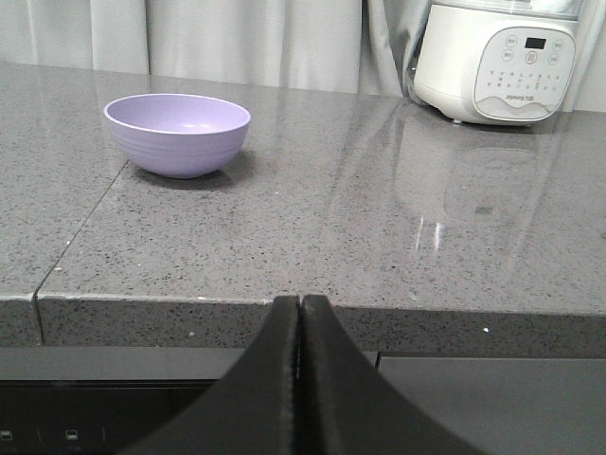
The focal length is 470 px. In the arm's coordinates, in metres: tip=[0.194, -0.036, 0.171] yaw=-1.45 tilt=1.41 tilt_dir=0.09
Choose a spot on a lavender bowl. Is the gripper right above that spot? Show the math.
Lavender bowl: pixel (180, 136)
Where the gripper would land: below the picture
Offset right in the picture ≈ -0.088 m
Offset up in the picture ≈ 0.287 m
Picture right, in the arm's axes = (cos(yaw), sin(yaw)) = (cos(-1.45), sin(-1.45)) = (0.121, -0.993)
Picture up, in the arm's axes = (-sin(yaw), cos(yaw)) = (0.993, 0.121)
Move = offset right · picture right + offset up · picture up = -0.088 · (0.121, -0.993) + 0.287 · (0.993, 0.121) = (0.274, 0.122) m
New position = tip + move = (0.194, -0.036) + (0.274, 0.122) = (0.468, 0.086) m
Length of the move = √(0.274² + 0.122²) = 0.300 m
Lined up (within 0.02 m)? 0.300 ≥ 0.02, so no
